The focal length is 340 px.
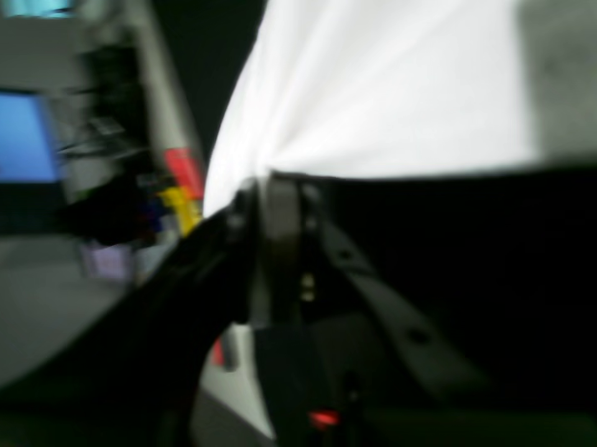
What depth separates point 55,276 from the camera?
4.546ft

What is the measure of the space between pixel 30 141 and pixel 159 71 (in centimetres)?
57.3

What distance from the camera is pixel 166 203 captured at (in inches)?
18.71

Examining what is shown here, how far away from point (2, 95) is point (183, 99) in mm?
581

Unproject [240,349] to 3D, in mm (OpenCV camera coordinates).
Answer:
(-65, 141, 372)

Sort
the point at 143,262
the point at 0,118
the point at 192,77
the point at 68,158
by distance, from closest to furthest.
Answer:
the point at 192,77 → the point at 143,262 → the point at 0,118 → the point at 68,158

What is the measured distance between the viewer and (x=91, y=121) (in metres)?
0.51

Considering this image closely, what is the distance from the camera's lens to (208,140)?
0.32 meters

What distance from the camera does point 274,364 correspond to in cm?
29.2

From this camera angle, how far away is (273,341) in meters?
0.29

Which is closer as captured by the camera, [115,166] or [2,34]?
[115,166]

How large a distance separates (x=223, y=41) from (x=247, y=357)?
11.88 inches

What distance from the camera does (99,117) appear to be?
19.74 inches

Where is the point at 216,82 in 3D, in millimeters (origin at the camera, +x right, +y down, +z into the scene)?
(-69, -118, 278)

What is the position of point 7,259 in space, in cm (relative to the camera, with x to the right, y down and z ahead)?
(-123.0, 15.1, 132.2)

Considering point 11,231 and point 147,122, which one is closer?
point 147,122

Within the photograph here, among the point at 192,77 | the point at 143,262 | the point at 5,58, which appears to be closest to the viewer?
the point at 192,77

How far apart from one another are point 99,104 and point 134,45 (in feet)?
0.35

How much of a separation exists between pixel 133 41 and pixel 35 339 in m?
1.43

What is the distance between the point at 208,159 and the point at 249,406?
28.7cm

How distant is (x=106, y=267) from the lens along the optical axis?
3.582ft

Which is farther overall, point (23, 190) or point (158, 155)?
point (23, 190)

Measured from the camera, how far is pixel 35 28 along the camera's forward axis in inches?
56.70
